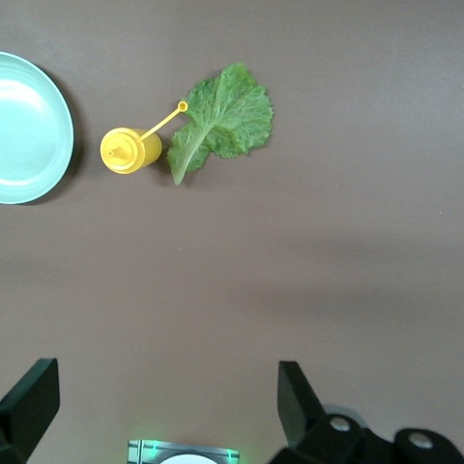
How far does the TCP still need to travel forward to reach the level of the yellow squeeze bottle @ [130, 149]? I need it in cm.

Roughly 23.0 cm.

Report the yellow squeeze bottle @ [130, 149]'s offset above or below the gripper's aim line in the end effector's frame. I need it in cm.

11.9 cm up.

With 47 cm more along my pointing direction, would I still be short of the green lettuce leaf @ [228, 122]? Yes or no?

No.

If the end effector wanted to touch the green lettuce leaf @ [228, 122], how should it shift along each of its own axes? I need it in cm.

5.6 cm right / 16.7 cm up / 35.1 cm forward.

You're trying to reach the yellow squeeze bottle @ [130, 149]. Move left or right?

Left.

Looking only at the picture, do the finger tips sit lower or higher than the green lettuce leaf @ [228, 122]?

Lower.

